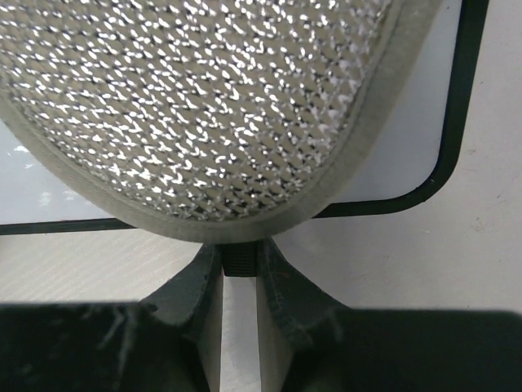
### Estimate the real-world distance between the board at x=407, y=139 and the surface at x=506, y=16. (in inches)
2.3 inches

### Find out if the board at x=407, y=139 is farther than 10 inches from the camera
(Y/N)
N

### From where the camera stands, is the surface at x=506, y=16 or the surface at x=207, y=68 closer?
The surface at x=207, y=68

